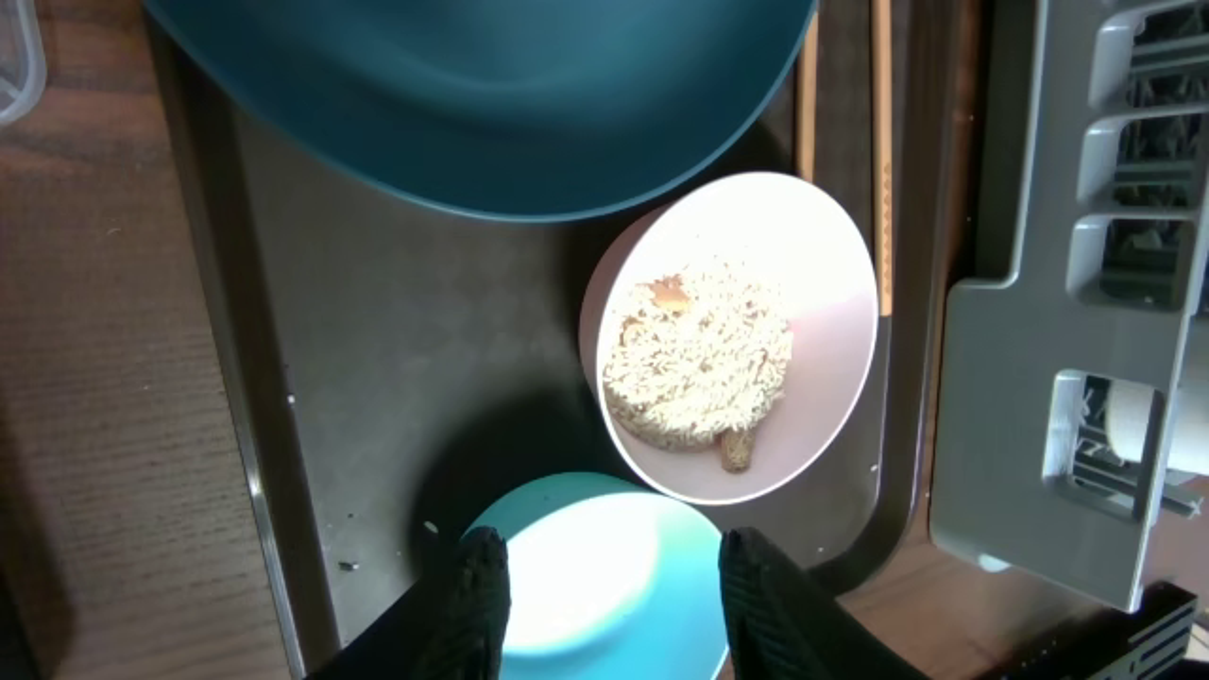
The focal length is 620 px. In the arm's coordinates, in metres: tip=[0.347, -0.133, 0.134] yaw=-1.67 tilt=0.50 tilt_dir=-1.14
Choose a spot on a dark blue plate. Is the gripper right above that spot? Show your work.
Dark blue plate: pixel (518, 110)
Spot straight below the gripper: (438, 360)
Gap right in the image ≈ 0.030 m
Gap up in the image ≈ 0.086 m
Image right, in the arm's axes = (cos(yaw), sin(yaw)) = (cos(-1.67), sin(-1.67)) = (-0.099, -0.995)
Image up, in the arm's axes = (-sin(yaw), cos(yaw)) = (0.995, -0.099)
Move = gap right × image right + gap up × image up = 0.030 × (-0.099, -0.995) + 0.086 × (0.995, -0.099) = (0.083, -0.038) m
Goal = tip + move = (0.347, -0.133) + (0.083, -0.038) = (0.430, -0.171) m
Distance to move = √(0.083² + (-0.038)²) = 0.091 m
Lined up (within 0.02 m)? 0.091 ≥ 0.02, so no
